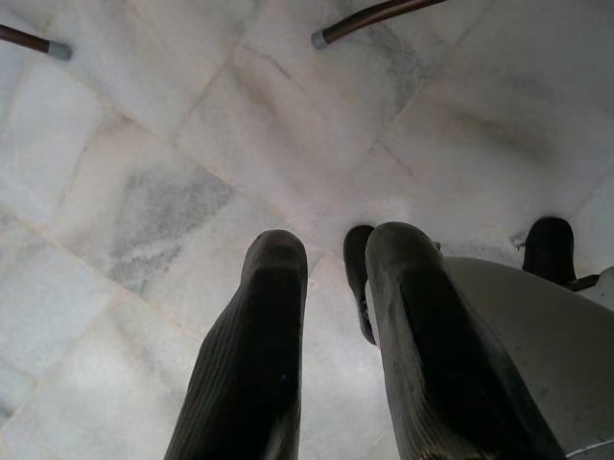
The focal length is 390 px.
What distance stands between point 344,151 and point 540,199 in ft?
1.10

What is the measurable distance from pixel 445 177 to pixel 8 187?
2.492 ft

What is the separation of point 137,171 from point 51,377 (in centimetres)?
40.7

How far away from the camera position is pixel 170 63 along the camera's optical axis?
660 mm

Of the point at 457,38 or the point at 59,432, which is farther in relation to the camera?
the point at 59,432

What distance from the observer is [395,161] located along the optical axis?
2.137ft

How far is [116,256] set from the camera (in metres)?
0.68

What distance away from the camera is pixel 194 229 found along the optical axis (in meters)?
0.67

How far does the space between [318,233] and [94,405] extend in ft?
1.69

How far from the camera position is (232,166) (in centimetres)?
66.3

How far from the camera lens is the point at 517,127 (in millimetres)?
646

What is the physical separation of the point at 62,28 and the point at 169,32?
0.607ft

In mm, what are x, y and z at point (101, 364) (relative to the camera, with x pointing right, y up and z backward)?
(-375, -243, -695)

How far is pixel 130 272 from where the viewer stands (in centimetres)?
68.1

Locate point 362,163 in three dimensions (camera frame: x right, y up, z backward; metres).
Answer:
(0.087, 0.110, -0.654)

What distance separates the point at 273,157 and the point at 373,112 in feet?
0.60

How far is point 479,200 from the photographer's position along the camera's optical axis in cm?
64.9

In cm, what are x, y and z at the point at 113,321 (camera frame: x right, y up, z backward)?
(-34.8, -16.4, -68.8)

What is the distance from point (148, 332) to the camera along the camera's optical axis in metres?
0.69
